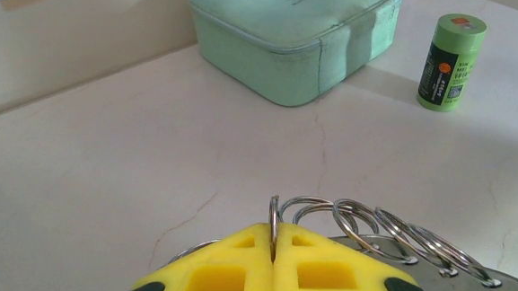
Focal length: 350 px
Q: Roughly how long would you say the green cylinder at x=460, y=33 is?
A) 11 cm
B) 6 cm
A: A)
Q: The green cylinder at x=460, y=33 width?
A) 17 cm
B) 9 cm
C) 5 cm
A: C)
Q: i need the depth for the green cylinder at x=460, y=33
A) 37 cm
B) 72 cm
A: A)
